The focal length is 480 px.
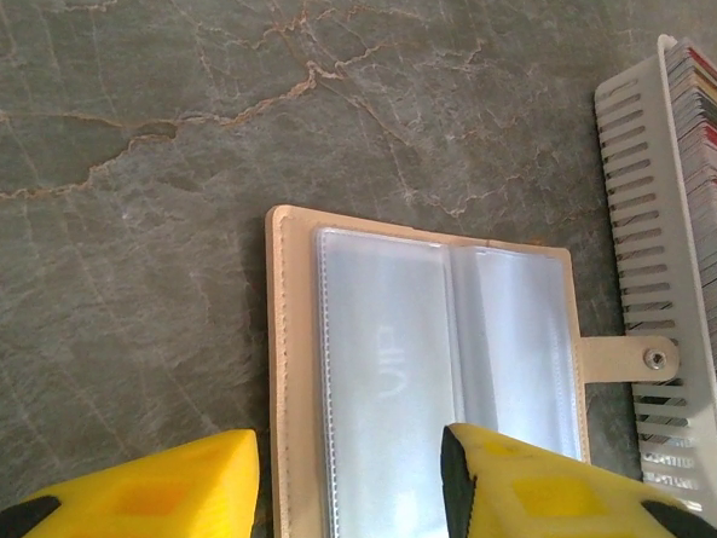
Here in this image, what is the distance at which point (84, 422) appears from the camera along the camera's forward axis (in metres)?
0.097

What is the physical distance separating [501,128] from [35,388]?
0.203 m

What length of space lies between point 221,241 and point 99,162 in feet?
0.110

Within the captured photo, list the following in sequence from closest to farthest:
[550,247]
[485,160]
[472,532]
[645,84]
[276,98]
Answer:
[472,532] < [276,98] < [485,160] < [550,247] < [645,84]

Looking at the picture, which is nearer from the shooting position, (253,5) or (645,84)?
(253,5)

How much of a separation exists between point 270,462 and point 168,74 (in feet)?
0.342

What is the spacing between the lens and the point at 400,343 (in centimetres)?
14.6

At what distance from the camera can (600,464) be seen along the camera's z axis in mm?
229

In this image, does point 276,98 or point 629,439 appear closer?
point 276,98

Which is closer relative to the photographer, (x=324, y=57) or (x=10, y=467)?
(x=10, y=467)

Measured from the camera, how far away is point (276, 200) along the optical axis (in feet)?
0.448

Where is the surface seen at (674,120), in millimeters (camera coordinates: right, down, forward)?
(164, -77, 251)

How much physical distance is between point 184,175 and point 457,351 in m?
0.103

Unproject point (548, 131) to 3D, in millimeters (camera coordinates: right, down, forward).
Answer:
(99, -72, 250)

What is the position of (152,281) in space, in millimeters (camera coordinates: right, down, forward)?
(-49, 3, 111)

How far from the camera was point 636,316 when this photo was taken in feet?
0.852

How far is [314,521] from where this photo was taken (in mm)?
119

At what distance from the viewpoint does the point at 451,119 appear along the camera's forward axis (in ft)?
0.649

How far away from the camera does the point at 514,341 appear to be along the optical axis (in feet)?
0.604

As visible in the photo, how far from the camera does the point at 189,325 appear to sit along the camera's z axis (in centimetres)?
11.4

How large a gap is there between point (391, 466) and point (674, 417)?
7.13 inches

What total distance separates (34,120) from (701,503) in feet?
0.981

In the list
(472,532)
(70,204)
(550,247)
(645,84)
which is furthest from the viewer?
(645,84)
